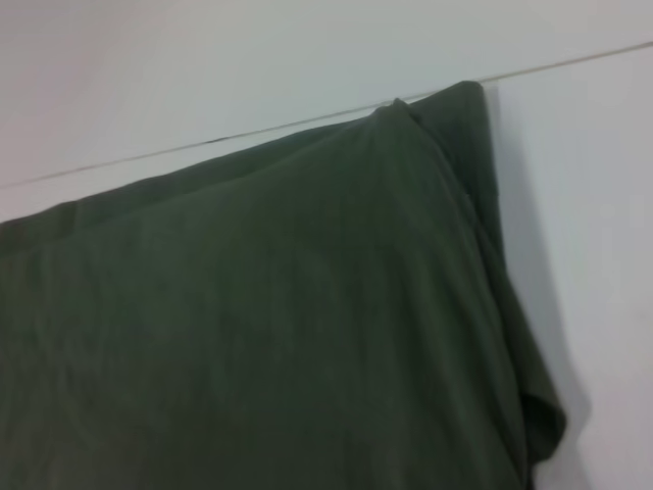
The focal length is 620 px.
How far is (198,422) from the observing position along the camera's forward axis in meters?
0.292

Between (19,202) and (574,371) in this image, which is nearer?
(574,371)

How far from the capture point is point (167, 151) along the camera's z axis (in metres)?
0.407

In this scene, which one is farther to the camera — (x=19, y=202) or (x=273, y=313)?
(x=19, y=202)

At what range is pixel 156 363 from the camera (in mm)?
320

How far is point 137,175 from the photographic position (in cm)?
40.8

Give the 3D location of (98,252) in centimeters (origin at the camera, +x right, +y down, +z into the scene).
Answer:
(-14.3, 0.3, 38.2)

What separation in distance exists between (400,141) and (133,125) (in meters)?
0.212

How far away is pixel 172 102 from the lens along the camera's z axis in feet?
1.412

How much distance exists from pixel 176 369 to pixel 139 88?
0.236 meters

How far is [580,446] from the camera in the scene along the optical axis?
22.7 cm

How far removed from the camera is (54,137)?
0.470 m

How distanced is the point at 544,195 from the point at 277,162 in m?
0.149

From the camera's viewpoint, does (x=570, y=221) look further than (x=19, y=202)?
No

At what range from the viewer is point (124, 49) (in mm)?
491

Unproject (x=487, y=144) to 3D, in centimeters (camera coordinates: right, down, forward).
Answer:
(7.5, -5.0, 30.2)

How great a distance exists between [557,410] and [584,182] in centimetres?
10.4
